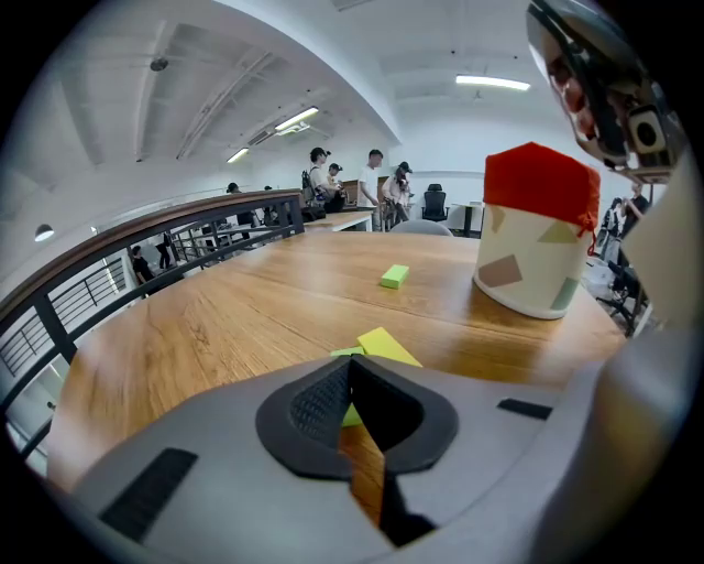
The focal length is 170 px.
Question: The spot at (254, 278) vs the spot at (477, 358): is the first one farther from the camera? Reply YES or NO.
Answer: YES

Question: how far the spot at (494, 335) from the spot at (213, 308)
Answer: 40.6 centimeters

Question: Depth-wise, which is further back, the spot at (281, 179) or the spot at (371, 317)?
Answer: the spot at (281, 179)

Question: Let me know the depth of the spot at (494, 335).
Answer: 14.0 centimeters

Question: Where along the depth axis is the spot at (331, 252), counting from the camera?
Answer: 45.4 centimeters

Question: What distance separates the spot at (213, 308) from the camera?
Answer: 24.0 centimeters

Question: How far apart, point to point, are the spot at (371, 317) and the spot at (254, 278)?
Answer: 28.4 centimeters

